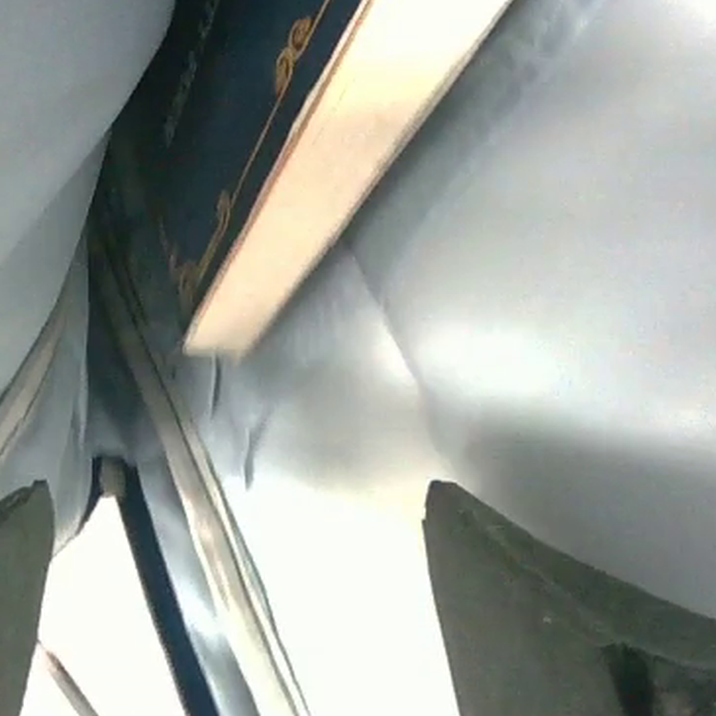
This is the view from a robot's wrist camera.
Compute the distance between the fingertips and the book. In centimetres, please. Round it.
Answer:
Looks like 8 centimeters.
